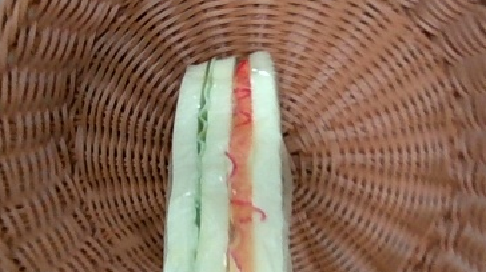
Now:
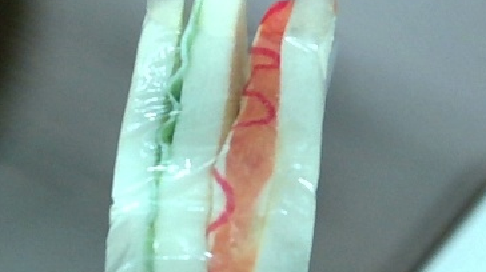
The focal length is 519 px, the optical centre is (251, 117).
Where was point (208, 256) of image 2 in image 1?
moved
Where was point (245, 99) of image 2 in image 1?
moved
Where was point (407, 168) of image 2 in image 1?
out of view
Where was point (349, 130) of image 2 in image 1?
out of view
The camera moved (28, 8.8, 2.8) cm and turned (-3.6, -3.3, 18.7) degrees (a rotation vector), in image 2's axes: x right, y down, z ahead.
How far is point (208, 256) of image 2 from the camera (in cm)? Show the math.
In image 1: it moved, so can't triangulate
Estimated depth ≈ 10.4 cm
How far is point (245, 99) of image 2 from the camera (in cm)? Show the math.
In image 1: it moved, so can't triangulate
Estimated depth ≈ 12.2 cm
